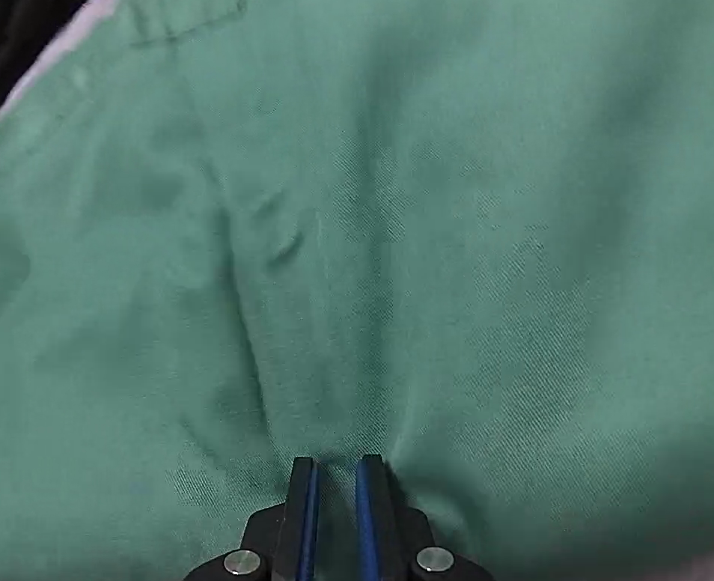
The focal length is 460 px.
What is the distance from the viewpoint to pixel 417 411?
0.344 ft

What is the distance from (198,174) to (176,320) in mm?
54

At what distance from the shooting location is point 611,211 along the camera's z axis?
9.9 centimetres

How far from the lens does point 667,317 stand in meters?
0.091

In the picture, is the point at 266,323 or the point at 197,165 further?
the point at 197,165

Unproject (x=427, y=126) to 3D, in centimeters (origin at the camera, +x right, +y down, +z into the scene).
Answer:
(2.0, -4.6, 12.3)

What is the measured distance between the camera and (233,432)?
0.382 ft

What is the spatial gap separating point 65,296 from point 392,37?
6.34 inches

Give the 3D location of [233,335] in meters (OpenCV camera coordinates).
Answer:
(-0.035, 0.013, 0.128)

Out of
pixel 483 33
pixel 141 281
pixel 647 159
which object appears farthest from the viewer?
pixel 141 281

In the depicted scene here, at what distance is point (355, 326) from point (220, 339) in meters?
0.042

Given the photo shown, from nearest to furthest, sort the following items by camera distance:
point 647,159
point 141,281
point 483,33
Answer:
point 647,159 → point 483,33 → point 141,281

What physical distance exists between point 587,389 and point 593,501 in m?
0.025

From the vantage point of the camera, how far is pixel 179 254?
0.147m

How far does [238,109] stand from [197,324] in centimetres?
7.9

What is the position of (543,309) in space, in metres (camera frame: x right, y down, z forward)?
(0.043, 0.003, 0.101)

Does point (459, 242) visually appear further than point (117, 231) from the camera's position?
No

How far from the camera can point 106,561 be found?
0.379 feet

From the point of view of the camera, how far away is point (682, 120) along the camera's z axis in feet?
0.314

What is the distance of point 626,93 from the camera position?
10.1cm

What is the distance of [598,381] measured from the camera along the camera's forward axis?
93mm

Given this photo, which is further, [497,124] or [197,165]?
[197,165]

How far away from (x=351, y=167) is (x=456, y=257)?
41 millimetres
